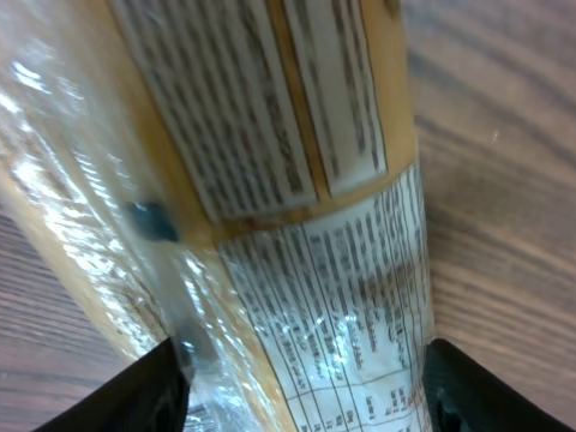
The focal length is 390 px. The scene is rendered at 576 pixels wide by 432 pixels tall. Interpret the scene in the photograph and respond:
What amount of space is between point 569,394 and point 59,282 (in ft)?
0.598

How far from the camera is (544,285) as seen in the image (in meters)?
0.115

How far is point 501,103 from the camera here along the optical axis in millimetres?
88

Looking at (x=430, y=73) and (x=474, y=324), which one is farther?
(x=474, y=324)

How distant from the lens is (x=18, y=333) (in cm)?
12.8

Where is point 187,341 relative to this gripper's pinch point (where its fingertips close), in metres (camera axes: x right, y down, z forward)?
(-0.028, -0.006, -0.004)

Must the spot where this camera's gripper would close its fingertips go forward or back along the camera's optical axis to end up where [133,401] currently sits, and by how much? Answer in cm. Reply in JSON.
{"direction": "back", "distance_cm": 2.7}

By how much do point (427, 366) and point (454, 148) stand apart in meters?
0.053

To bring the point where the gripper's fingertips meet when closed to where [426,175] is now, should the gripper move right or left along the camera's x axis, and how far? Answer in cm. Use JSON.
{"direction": "right", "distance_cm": 3.0}

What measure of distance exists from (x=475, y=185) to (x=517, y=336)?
0.206 ft

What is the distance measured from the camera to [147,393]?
0.239 feet

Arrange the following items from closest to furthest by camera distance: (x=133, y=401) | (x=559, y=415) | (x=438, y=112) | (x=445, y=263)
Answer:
1. (x=133, y=401)
2. (x=438, y=112)
3. (x=445, y=263)
4. (x=559, y=415)

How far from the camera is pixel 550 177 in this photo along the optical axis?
97 mm

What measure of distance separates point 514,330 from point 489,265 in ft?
0.103

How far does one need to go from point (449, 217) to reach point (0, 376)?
0.512ft

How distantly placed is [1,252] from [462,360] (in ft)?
0.396

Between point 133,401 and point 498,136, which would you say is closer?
point 133,401

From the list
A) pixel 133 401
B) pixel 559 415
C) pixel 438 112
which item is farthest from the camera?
pixel 559 415

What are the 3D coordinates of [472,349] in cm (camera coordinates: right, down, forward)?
(6.3, 4.6, 12.9)

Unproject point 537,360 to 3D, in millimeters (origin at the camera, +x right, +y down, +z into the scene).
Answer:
(88, 51, 132)

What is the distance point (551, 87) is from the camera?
8.5cm

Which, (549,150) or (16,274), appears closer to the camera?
(549,150)

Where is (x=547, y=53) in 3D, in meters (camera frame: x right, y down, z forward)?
(0.058, -0.036, 0.082)

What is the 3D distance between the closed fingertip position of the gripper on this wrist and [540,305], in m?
0.079

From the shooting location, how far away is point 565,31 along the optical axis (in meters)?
0.080

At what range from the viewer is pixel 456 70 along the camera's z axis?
3.32 inches

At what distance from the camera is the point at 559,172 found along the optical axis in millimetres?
96
